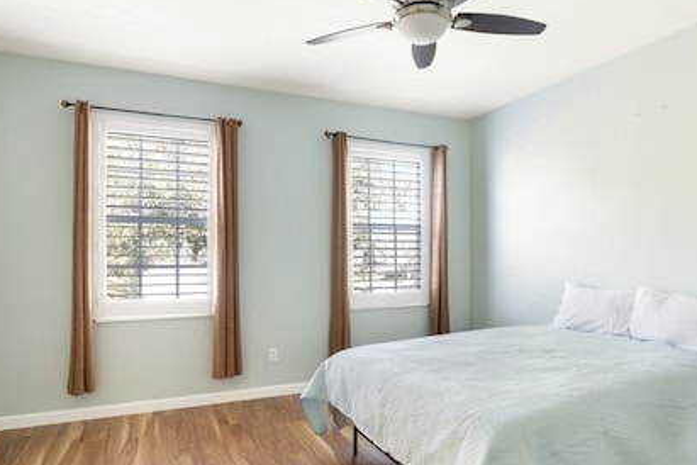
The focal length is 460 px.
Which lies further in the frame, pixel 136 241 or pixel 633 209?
pixel 136 241

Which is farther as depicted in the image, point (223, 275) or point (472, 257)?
point (472, 257)

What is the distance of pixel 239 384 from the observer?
12.9 feet

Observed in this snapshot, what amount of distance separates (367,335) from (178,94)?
8.78 feet

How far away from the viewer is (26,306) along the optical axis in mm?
3476

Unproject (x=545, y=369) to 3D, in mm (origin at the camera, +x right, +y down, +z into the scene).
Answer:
(980, 678, 2150)

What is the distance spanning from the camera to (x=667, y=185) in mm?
2939

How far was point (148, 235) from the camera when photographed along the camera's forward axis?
3775 mm

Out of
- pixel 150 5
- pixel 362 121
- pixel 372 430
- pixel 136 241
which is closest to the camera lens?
pixel 372 430

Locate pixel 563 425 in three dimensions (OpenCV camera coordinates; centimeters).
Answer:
(82, 73, 162)

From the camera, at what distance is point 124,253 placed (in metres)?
3.71

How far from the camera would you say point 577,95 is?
365cm

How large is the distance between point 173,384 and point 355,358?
1.94 meters

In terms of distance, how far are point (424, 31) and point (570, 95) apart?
2.11 m

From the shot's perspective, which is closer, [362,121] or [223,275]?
[223,275]

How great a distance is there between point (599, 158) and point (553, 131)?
56cm

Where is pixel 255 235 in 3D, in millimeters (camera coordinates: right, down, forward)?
(-785, 37, 4053)

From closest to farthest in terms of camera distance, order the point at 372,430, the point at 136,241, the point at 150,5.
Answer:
the point at 372,430
the point at 150,5
the point at 136,241

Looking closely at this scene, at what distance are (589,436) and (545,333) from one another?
4.81ft

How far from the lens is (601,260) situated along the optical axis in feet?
11.1

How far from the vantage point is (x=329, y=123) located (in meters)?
4.37

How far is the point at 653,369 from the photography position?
205cm

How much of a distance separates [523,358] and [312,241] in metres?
2.32
